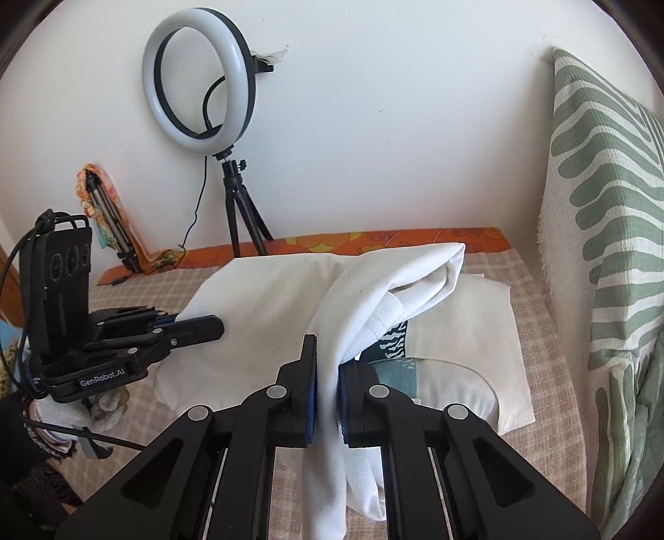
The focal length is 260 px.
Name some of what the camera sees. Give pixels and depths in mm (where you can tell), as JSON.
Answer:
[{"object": "checked bedcover", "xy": [539, 332], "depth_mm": 268}, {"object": "green striped pillow", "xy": [601, 249]}, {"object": "ring light", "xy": [199, 70]}]

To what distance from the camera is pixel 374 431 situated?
6.7 cm

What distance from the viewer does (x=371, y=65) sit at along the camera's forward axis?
0.914ft

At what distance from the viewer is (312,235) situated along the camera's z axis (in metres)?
0.52

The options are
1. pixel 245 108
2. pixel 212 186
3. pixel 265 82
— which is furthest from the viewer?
pixel 212 186

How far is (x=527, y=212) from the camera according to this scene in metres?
0.41

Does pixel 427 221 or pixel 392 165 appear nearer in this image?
pixel 392 165

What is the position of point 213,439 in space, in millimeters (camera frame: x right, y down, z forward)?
(-36, 52, 64)

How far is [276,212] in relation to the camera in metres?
0.49

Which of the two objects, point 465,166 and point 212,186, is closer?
point 465,166

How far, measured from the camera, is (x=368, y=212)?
1.552ft

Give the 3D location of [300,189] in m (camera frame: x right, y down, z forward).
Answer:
(-0.048, -0.154, 0.450)

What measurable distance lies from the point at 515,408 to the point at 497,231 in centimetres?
37.0

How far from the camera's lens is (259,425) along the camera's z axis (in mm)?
64

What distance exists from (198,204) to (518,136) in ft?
2.11

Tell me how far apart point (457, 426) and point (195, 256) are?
614 millimetres

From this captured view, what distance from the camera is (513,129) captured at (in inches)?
11.91

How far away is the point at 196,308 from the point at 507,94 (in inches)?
20.31
